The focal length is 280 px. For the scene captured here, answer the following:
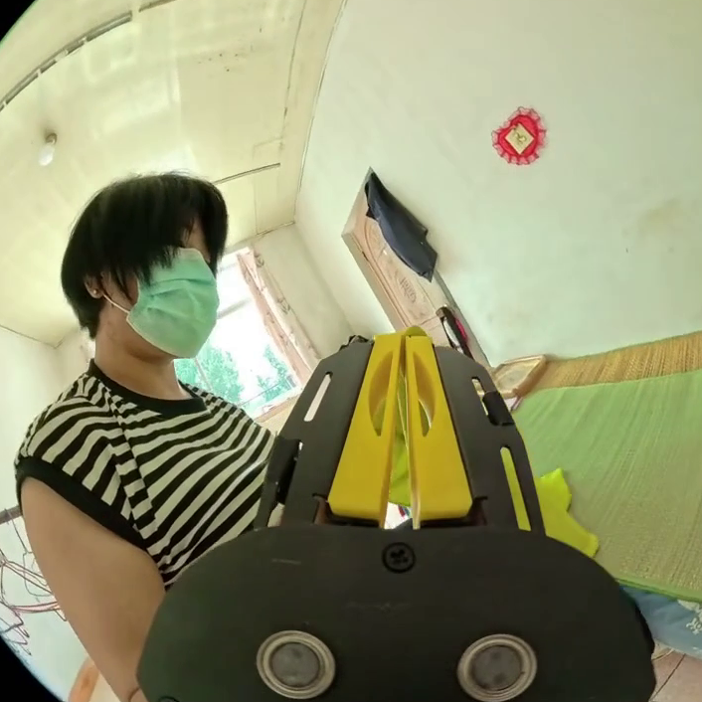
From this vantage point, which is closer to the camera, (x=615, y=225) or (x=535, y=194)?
(x=615, y=225)

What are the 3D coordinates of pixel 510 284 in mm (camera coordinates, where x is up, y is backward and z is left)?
(438, -1601, -1037)

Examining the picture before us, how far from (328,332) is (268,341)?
1040 mm

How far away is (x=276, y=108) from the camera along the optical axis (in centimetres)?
231.7

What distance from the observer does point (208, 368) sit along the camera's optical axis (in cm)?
445.7

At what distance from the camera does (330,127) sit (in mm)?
2430

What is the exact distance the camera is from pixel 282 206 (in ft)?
14.05

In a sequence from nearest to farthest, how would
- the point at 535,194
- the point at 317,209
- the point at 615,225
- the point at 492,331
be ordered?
the point at 615,225, the point at 535,194, the point at 492,331, the point at 317,209

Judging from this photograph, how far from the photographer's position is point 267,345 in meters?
4.73

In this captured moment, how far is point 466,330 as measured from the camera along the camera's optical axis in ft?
7.41

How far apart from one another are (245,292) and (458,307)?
3767 mm

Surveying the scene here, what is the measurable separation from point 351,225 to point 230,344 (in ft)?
9.32

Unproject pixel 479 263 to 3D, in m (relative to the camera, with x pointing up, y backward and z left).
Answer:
(0.623, -1.756, -0.889)

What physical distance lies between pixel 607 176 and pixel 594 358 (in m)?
0.99

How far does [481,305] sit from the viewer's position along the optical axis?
1948 millimetres

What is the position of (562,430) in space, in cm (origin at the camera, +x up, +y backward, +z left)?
(-35.4, -94.7, -89.3)

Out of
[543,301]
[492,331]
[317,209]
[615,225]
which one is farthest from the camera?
[317,209]

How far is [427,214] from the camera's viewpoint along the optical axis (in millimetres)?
1965

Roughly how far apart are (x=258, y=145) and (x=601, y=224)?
3.53m

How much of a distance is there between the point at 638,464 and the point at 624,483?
8.4cm

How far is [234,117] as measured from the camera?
2201 millimetres

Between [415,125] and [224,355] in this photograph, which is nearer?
[415,125]

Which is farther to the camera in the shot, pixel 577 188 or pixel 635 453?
pixel 577 188
